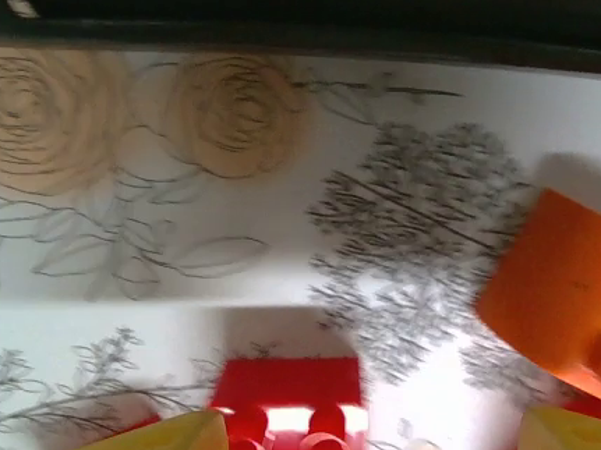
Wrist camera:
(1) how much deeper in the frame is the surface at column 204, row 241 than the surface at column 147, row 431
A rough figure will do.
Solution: ~4 centimeters
